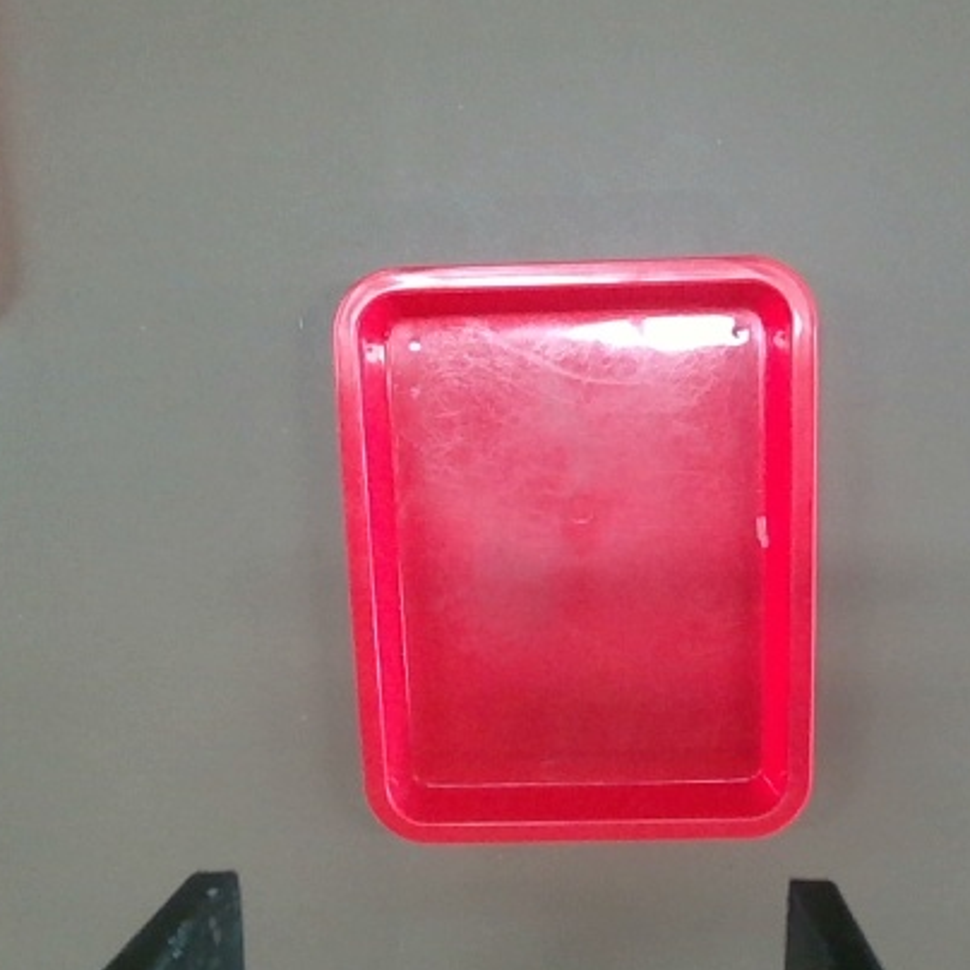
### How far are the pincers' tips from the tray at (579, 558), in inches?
15.8 in from the fingertips.

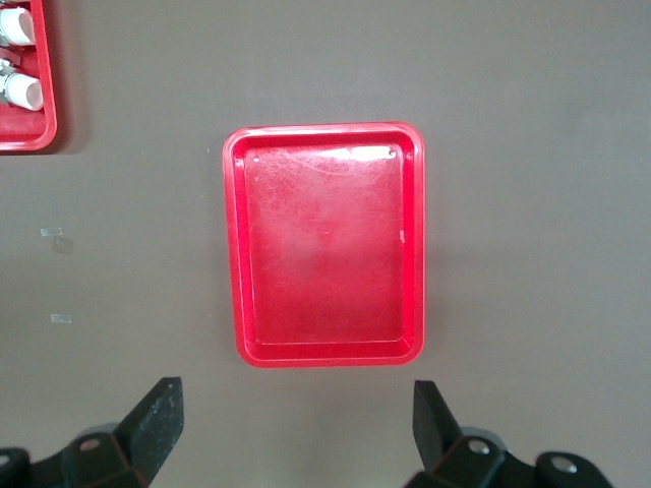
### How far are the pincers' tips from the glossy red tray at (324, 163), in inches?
16.6 in from the fingertips.

